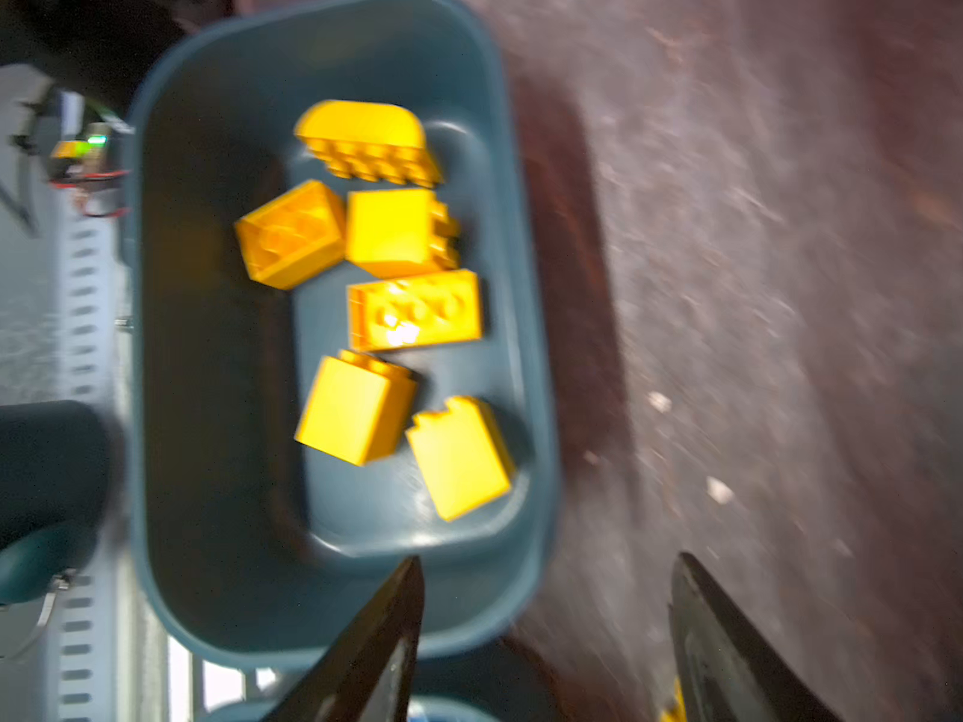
(1) Measure how far the yellow brick at (x=457, y=442) is from the gripper's fingertips.
Solution: 90 mm
